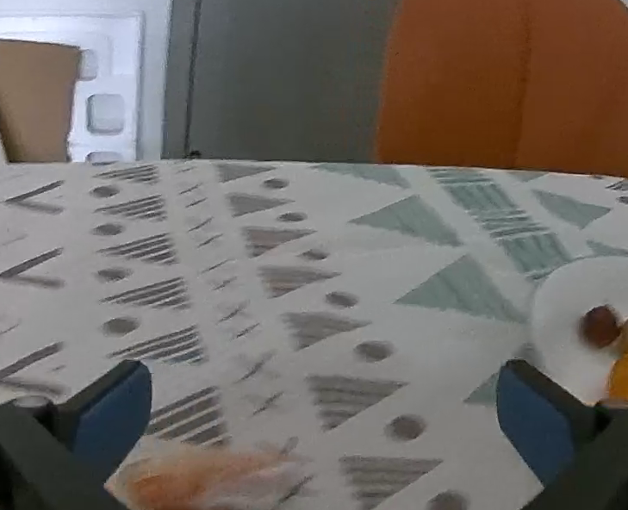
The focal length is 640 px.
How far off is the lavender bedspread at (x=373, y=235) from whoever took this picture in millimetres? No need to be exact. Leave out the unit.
No lavender bedspread in view

